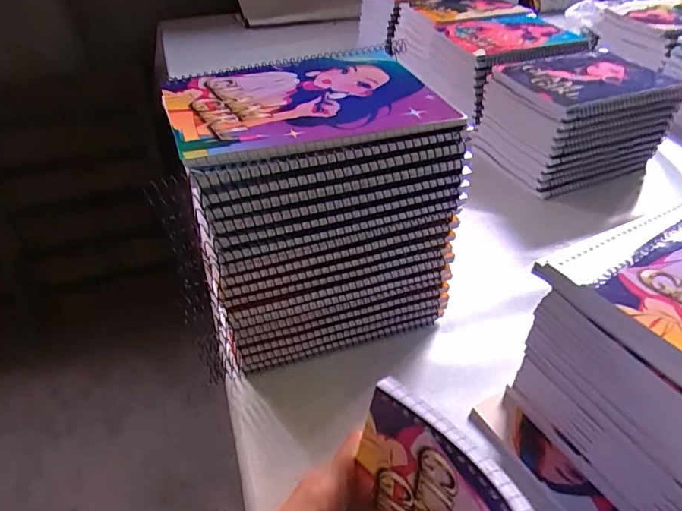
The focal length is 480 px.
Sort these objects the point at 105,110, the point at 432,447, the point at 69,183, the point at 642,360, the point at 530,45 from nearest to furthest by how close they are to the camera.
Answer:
the point at 432,447 → the point at 642,360 → the point at 530,45 → the point at 69,183 → the point at 105,110

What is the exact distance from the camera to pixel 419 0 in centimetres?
88.5

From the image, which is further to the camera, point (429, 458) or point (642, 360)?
point (642, 360)

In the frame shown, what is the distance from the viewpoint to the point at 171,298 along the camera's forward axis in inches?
58.37

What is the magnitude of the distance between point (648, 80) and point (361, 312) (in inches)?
20.10

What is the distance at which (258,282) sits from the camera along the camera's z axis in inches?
14.05

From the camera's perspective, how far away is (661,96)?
1.972 feet

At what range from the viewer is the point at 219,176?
0.29m

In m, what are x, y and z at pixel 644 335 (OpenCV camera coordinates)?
(0.179, 0.047, 0.285)

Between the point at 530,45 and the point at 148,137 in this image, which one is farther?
the point at 148,137

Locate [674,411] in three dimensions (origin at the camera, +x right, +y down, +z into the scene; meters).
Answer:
(0.196, 0.091, 0.285)

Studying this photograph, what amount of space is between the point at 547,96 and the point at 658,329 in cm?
40.4

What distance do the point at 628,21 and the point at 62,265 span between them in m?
1.53

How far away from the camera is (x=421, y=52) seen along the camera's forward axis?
826 millimetres

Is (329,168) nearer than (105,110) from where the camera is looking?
Yes

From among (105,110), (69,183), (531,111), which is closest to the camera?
(531,111)

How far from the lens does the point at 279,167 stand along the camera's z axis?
0.30m

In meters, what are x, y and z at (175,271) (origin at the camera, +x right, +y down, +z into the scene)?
(-0.520, 0.050, 1.492)

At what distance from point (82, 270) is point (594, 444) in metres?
1.48

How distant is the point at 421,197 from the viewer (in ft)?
1.20

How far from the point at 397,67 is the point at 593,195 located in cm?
37.7

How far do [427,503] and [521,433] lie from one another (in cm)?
15.1

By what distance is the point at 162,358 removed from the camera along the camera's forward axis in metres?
1.42
